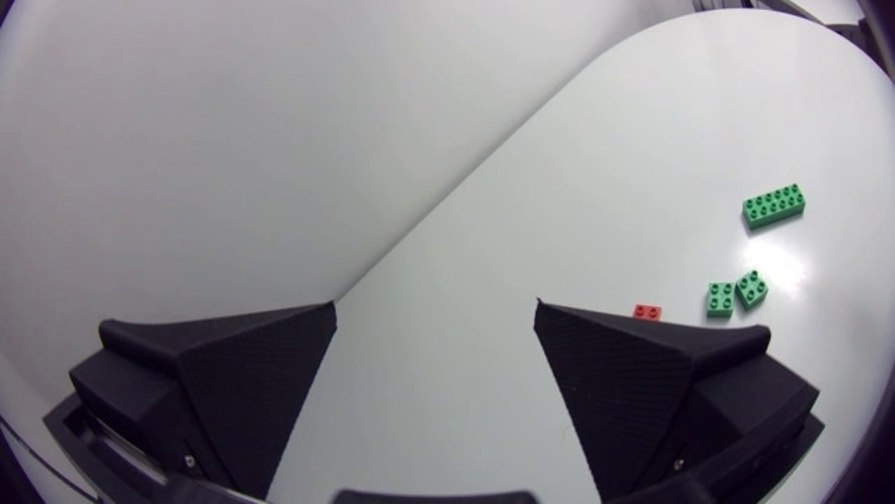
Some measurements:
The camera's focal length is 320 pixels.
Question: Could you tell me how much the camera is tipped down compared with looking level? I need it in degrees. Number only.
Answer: 36

